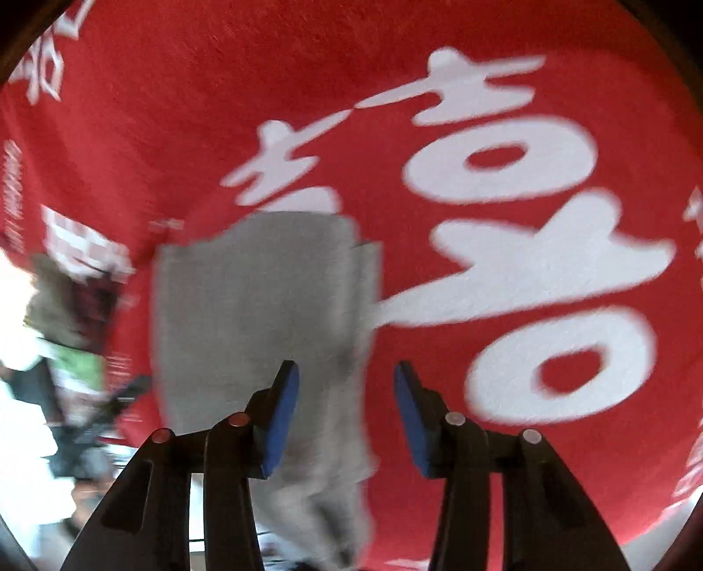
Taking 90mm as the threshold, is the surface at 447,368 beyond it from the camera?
Yes.
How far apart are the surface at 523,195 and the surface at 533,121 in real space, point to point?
~71mm.
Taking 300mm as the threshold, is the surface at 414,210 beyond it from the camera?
No.
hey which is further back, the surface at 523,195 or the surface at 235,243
The surface at 235,243.
